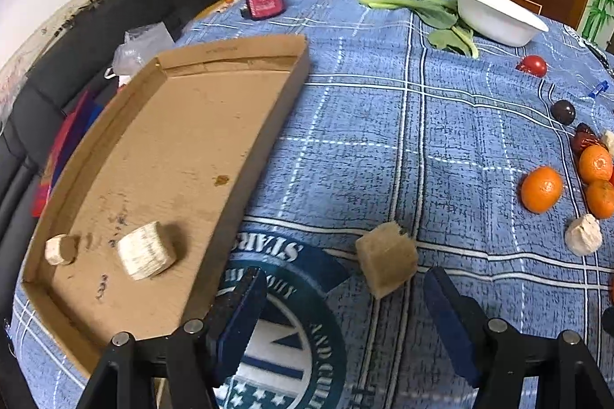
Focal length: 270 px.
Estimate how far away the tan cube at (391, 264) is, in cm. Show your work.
Actual span ≈ 3.2 cm
Edges: (372, 229), (402, 285)
Span in pixels = √((402 − 372)² + (285 − 229)²) = 64 px
Distance = focal length × actual span ÷ span in pixels = 270 × 3.2 ÷ 64 = 13.5 cm
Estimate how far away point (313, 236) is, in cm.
15.9
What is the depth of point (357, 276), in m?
0.14
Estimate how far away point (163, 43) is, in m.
0.55
